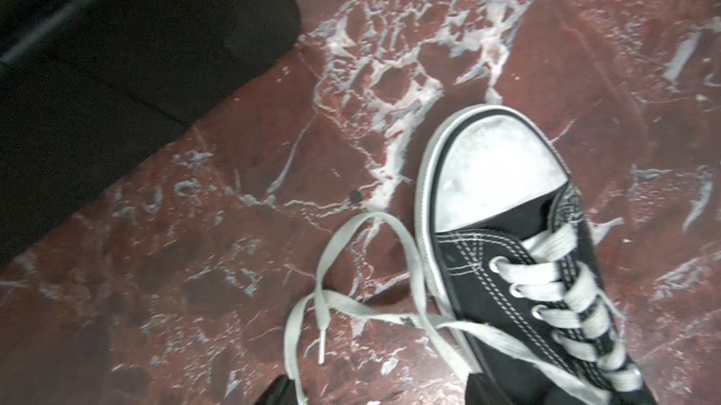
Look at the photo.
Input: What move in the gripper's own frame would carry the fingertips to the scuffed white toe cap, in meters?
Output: 0.061 to the right; 0.051 up; 0.073 forward
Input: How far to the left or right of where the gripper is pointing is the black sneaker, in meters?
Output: 0.064 to the right
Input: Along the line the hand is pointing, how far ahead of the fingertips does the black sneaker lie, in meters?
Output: 0.060
